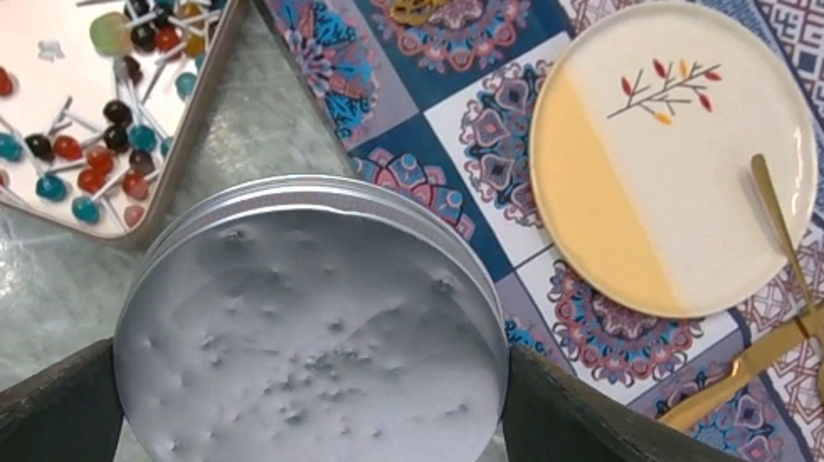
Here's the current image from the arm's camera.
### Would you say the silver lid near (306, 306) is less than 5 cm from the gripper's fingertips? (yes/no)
Yes.

